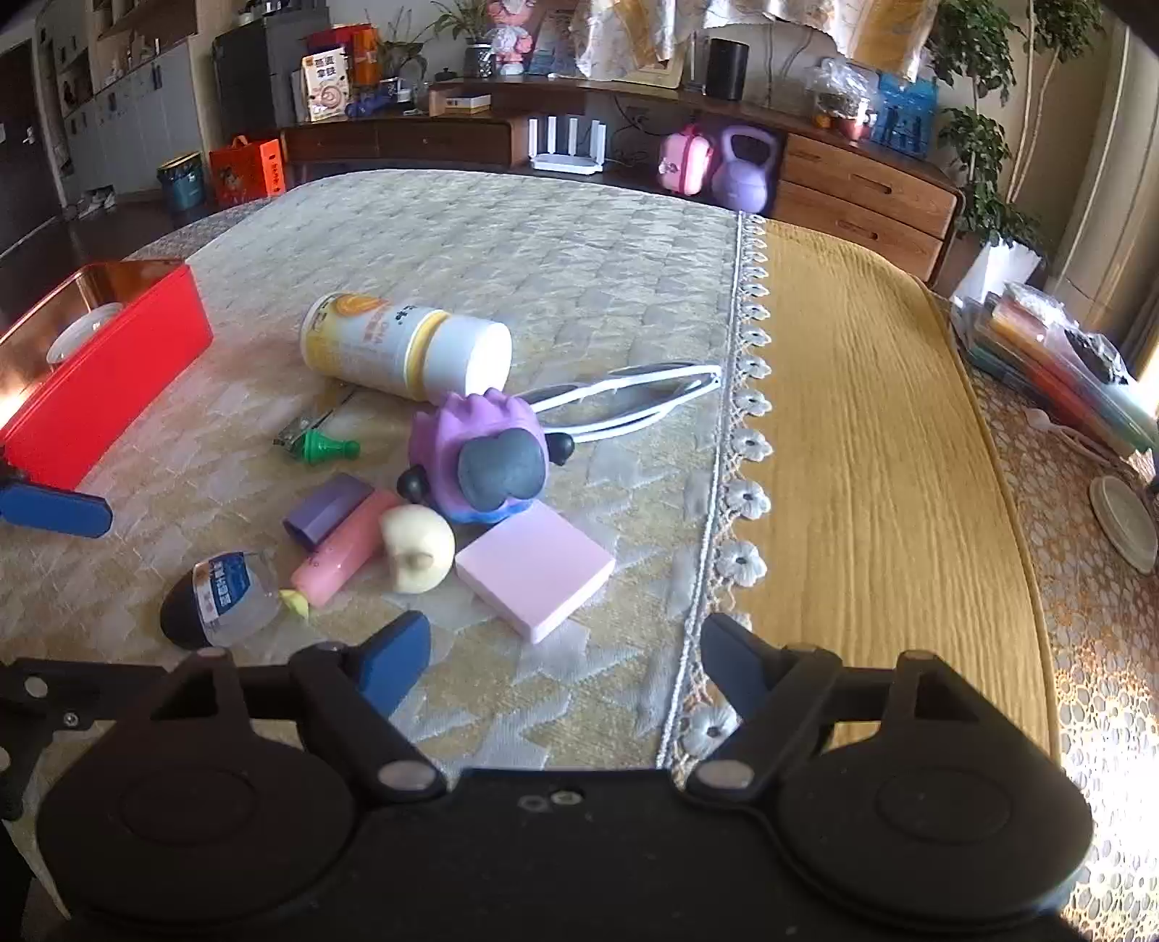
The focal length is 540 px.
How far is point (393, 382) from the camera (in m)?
0.24
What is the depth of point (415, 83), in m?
1.64
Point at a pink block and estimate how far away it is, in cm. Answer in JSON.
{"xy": [533, 567], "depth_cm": 18.5}
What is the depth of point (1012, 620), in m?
0.18
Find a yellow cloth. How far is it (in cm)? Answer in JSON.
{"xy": [891, 544], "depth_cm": 21.3}
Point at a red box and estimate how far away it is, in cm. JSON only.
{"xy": [114, 387], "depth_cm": 22.6}
